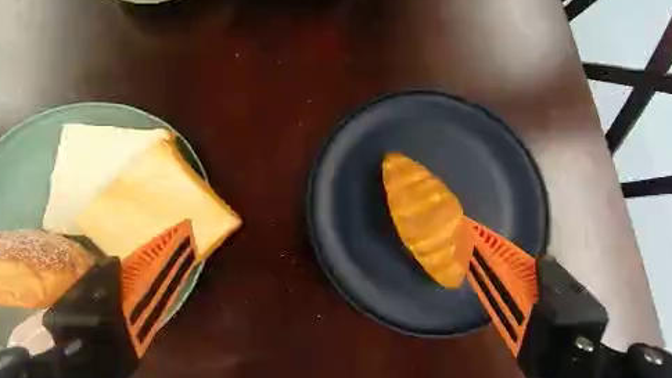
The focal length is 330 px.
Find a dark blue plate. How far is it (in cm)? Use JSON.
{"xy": [464, 144], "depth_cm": 37.7}
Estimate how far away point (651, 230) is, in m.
1.115
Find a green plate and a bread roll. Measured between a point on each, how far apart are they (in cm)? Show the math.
Green plate: at (4, 190), depth ≈ 33.9 cm
Bread roll: at (17, 269), depth ≈ 27.6 cm
Offset in the image plane ≈ 9.5 cm
Depth offset = 33.9 - 27.6 = 6.3 cm
Distance = √(offset in the image plane² + depth offset²) = √(9.5² + 6.3²) = 11.4 cm
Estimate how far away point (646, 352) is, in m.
0.100
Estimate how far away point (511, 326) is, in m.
0.127
